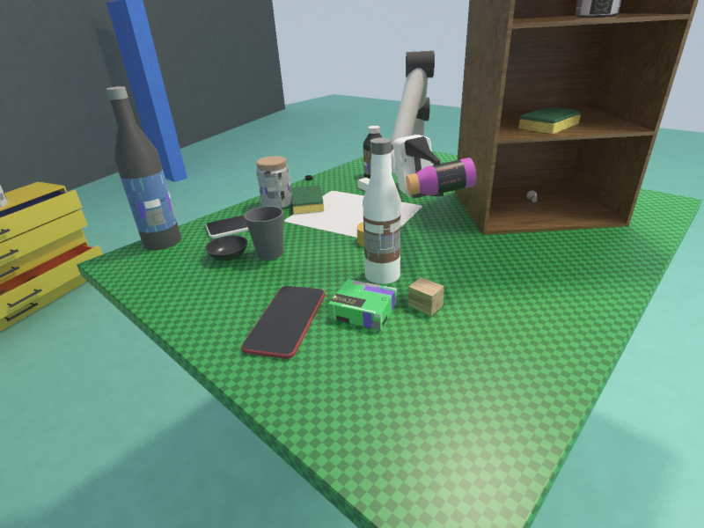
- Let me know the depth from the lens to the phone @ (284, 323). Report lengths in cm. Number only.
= 62.6
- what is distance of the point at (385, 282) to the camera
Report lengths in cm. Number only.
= 71.6
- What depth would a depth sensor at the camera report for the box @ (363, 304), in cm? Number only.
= 62.3
